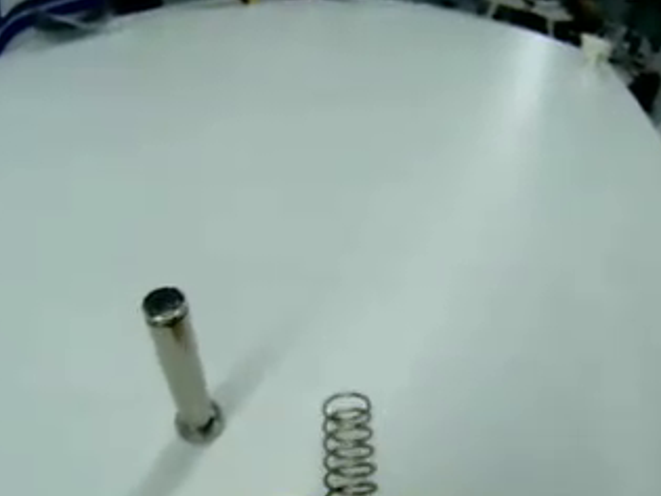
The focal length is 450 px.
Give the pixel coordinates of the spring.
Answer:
(349,463)

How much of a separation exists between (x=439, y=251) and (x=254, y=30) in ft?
2.081

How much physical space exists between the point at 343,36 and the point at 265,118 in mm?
415

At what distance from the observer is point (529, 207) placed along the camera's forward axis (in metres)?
0.276

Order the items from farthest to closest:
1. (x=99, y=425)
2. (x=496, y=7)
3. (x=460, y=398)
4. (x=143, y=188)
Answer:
(x=496, y=7), (x=143, y=188), (x=460, y=398), (x=99, y=425)

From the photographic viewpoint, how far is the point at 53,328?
16.6 cm

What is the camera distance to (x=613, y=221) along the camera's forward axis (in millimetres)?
278

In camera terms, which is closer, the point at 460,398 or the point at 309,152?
the point at 460,398

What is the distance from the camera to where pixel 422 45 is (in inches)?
27.43

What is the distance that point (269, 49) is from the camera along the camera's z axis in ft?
1.865

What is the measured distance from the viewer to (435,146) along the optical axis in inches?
13.18

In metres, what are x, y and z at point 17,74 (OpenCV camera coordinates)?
(-0.486, -0.286, 0.535)

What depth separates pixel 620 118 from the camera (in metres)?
0.526

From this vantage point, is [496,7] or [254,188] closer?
[254,188]

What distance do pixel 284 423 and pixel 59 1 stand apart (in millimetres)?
2386

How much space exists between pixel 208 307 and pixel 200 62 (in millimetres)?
426

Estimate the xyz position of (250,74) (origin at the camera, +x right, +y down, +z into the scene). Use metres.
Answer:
(-0.088, -0.192, 0.461)

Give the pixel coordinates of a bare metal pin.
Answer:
(173,364)

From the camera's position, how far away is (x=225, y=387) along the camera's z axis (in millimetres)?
153
